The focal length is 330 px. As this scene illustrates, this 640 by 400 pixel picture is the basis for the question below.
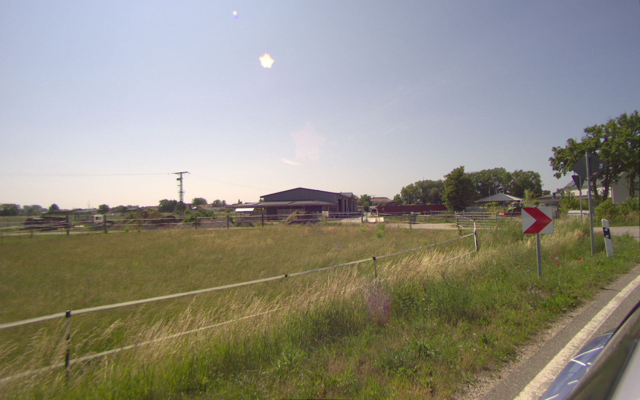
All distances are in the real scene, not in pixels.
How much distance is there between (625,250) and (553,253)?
1686 mm

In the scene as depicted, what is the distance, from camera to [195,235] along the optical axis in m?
30.9

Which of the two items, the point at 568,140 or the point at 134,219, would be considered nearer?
the point at 134,219

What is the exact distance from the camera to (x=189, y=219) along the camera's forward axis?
45912 mm

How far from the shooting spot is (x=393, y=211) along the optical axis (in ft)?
196

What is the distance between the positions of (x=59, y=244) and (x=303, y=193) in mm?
50457

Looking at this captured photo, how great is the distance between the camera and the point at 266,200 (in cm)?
7544

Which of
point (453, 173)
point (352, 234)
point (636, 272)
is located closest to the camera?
point (636, 272)

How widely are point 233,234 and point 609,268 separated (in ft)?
89.0

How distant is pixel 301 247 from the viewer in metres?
19.4

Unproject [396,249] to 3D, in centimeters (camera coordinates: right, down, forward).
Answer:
(396, 252, 1631)

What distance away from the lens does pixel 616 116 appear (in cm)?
5998

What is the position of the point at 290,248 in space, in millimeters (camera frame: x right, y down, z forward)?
(-1483, 3009, 19776)

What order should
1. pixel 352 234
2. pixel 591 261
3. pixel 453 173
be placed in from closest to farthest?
1. pixel 591 261
2. pixel 352 234
3. pixel 453 173

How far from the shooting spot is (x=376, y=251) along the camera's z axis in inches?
638

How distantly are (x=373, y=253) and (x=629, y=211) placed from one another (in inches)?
821

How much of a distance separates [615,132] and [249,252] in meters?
64.7

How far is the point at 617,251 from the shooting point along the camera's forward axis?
8.96 m

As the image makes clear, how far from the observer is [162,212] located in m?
49.3

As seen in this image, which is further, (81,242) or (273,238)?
(81,242)

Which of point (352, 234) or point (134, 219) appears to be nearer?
point (352, 234)

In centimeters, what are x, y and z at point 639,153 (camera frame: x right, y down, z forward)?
(5119, -645, 5235)

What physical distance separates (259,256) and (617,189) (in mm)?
77997
